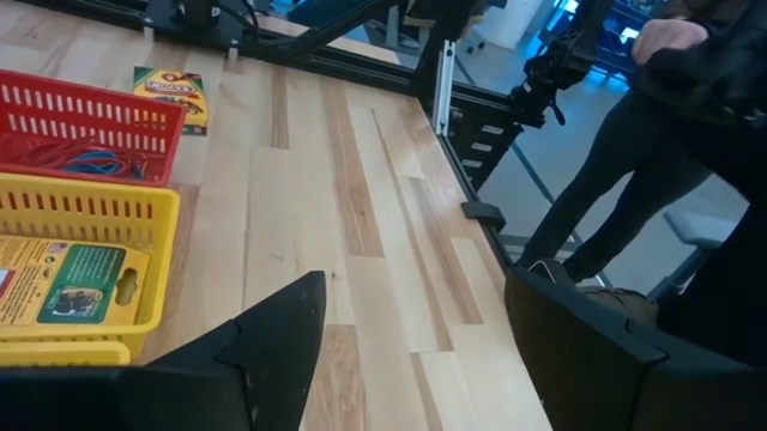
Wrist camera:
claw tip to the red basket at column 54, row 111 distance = 0.382 metres
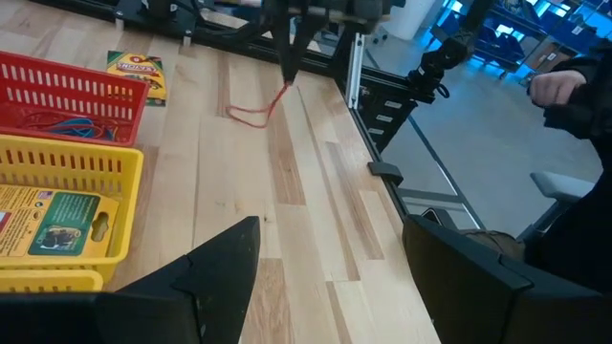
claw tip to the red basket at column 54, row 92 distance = 0.379 metres
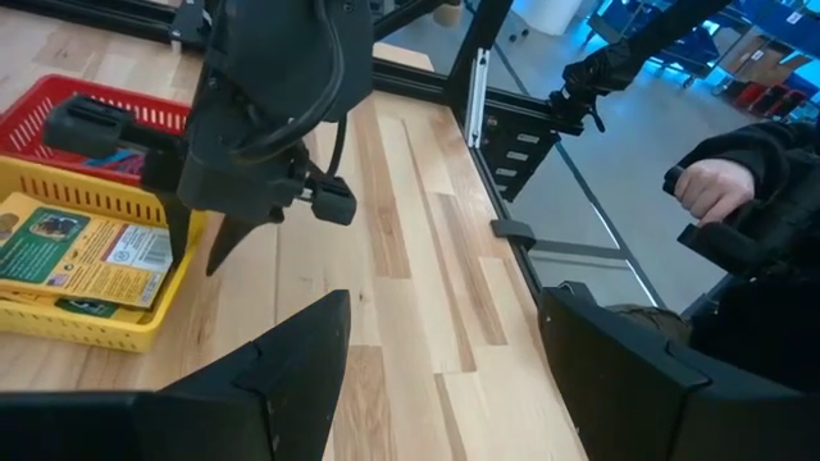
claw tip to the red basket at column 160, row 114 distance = 0.403 metres
